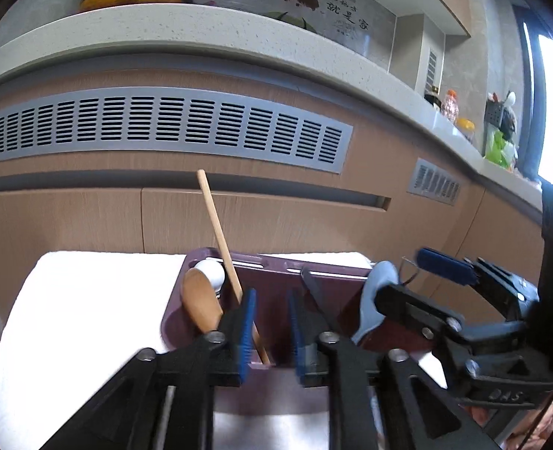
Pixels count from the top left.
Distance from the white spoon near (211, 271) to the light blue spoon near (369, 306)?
12.1 cm
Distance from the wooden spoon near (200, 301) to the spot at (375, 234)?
42.2 cm
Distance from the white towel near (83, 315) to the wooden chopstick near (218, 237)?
18.9 cm
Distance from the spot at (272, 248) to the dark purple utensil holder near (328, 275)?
20.8 cm
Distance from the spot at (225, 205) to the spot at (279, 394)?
25.0 cm
